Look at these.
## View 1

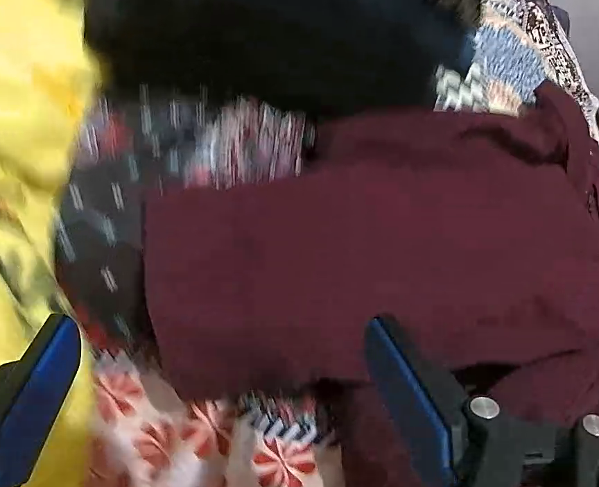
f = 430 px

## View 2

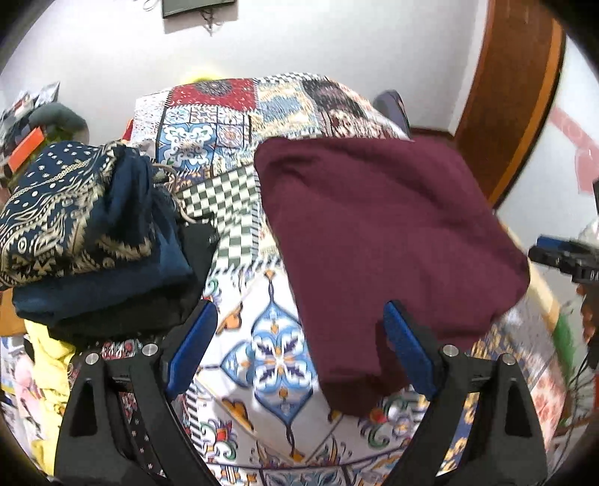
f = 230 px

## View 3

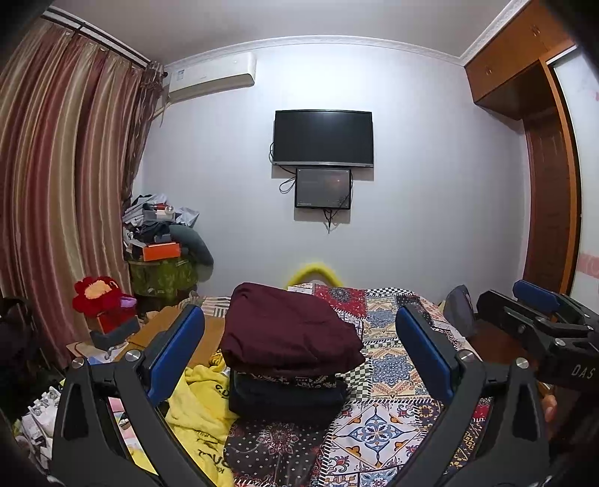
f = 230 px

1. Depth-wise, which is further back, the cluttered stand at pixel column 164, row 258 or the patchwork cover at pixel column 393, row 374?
Probably the cluttered stand.
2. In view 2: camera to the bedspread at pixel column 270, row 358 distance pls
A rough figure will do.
The bedspread at pixel column 270, row 358 sits about 17 cm away.
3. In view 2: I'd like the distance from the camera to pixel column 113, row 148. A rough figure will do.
Roughly 15 cm.
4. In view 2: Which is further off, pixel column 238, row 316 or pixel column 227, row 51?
My answer is pixel column 227, row 51.
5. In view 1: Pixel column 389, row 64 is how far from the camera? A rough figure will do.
That's 24 cm.
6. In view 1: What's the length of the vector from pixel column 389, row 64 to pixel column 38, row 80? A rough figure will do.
Somewhere around 20 cm.
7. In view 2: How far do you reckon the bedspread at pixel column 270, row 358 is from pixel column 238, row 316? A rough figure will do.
Roughly 5 cm.
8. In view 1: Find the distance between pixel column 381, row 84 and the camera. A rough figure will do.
That's 25 cm.
